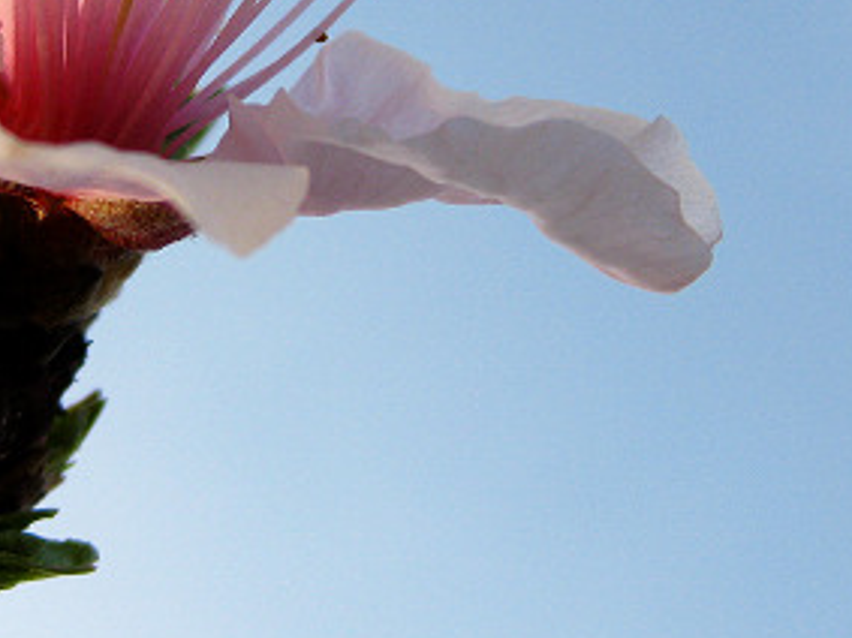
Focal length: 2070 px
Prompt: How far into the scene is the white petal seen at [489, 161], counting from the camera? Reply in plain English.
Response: Looks like 68 mm.

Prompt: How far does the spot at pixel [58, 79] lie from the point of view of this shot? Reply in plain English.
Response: It's 78 mm away.

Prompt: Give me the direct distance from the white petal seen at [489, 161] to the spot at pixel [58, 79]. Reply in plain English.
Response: I'd say 19 mm.

